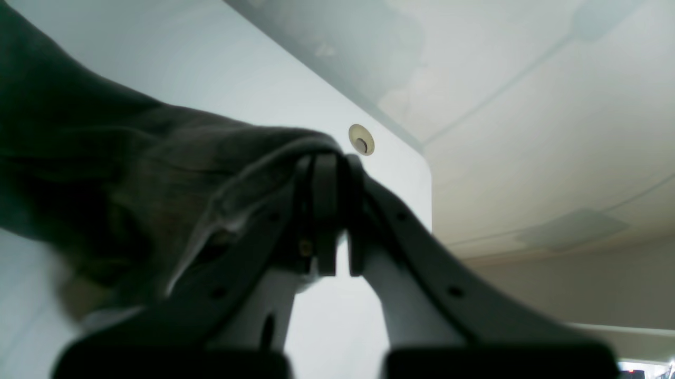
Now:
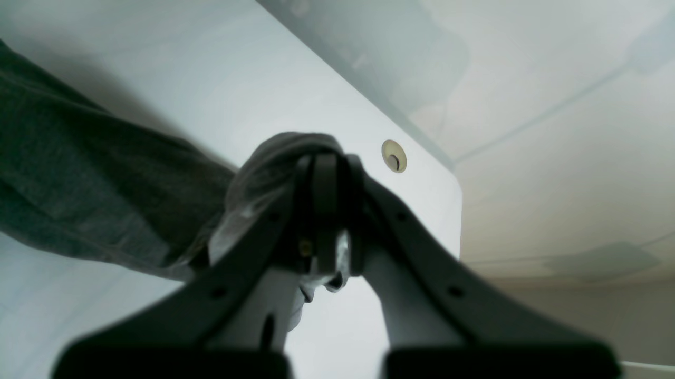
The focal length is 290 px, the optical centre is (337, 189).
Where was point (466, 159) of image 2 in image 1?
[434, 140]
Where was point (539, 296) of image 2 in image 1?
[515, 270]
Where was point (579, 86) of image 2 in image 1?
[530, 61]
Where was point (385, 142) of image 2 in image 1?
[351, 126]
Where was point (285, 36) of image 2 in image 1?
[242, 25]
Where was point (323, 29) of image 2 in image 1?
[282, 18]
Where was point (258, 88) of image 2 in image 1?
[216, 77]
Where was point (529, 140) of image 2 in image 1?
[489, 117]
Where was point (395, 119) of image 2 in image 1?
[362, 106]
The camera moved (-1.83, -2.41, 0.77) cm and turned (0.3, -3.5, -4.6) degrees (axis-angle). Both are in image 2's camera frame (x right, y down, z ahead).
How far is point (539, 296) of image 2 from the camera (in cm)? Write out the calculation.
Match in image 1: (515, 270)
Lens distortion: small
With the camera's turn undone = (515, 270) rotated by (-0.3, 3.5, 4.6) degrees = (533, 290)
Shift in x = 533 - 539 = -6 px, too small to triangulate
Depth by eye ~ 124.9 cm
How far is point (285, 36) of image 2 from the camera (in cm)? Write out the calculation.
Match in image 1: (242, 25)
Lens distortion: small
With the camera's turn undone = (242, 25) rotated by (-0.3, 3.5, 4.6) degrees = (275, 23)
Shift in y = 23 - 36 = -13 px
Pixels from centre = 23 - 189 = -166 px
Depth = (focal length * move down - pixels from centre * move ahead) / shift = (290 * (-2.41) - (-166) * 0.77) / (-13) = (-698.9 - (-127.82)) / (-13) = -571.08 / (-13) = 43.9 cm
